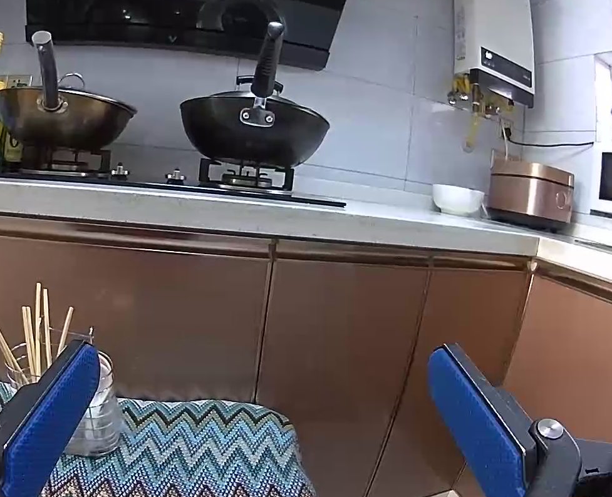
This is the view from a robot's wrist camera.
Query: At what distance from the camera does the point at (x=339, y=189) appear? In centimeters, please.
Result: Estimated at 120.3 cm.
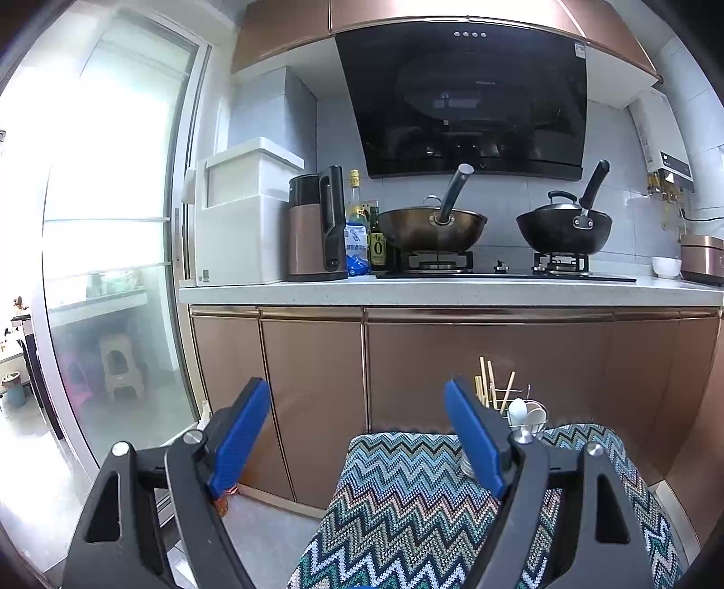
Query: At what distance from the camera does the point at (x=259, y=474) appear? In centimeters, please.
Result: Estimated at 76.6 cm.
